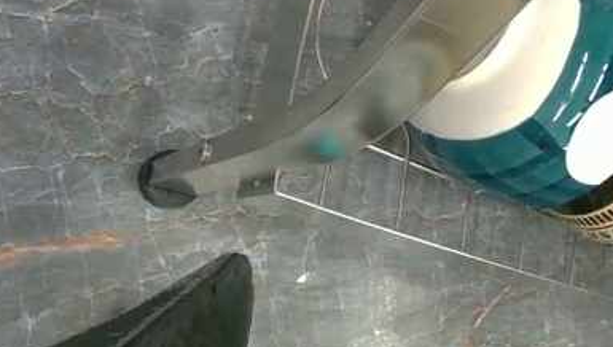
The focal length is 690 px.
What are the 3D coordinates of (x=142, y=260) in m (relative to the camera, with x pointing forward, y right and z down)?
(0.284, -0.062, 0.034)

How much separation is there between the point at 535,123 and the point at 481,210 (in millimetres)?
151

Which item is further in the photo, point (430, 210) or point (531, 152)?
point (430, 210)

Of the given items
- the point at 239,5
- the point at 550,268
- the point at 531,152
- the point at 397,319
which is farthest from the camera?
the point at 550,268

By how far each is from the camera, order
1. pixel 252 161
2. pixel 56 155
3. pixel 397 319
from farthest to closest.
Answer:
pixel 397 319
pixel 56 155
pixel 252 161

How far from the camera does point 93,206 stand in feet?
0.911

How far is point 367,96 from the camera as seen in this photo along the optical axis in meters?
0.163

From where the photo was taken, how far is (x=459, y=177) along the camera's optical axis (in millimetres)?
272

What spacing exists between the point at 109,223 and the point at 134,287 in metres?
0.026

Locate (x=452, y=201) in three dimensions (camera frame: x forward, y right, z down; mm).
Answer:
(363, 79, 15)

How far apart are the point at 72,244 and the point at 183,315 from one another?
17.2cm

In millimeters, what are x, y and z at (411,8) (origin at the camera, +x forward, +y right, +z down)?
(143, 22, -34)

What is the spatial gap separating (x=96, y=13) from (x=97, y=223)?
8.1 cm

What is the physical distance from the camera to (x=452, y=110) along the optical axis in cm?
24.6

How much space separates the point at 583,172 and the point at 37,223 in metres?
0.198

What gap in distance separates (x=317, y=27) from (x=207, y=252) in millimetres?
117

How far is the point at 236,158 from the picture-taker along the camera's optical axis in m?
0.211

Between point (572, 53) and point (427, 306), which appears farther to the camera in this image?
point (427, 306)

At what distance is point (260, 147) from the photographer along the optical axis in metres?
0.197

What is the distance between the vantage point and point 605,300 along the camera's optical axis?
0.418m

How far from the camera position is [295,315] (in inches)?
12.30

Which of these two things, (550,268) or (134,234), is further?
(550,268)

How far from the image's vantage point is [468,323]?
1.180 ft
